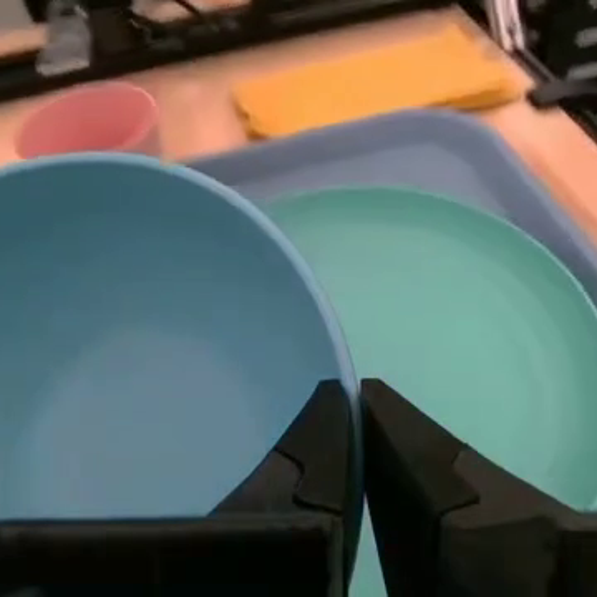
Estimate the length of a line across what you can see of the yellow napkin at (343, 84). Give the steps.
Physical size ≈ 24.7 cm
Edges: (236, 99), (502, 62)
Size in pixels = √((502 − 236)² + (99 − 62)²) = 269 px
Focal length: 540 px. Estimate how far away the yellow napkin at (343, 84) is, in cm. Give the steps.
Depth = focal length × physical size / size in pixels = 540 × 24.7 / 269 = 49.6 cm
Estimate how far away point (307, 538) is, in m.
0.04
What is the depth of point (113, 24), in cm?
54.4
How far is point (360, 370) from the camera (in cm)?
29.9
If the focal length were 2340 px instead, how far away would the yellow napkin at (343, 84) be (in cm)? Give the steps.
Depth = focal length × physical size / size in pixels = 2340 × 24.7 / 269 = 214.9 cm
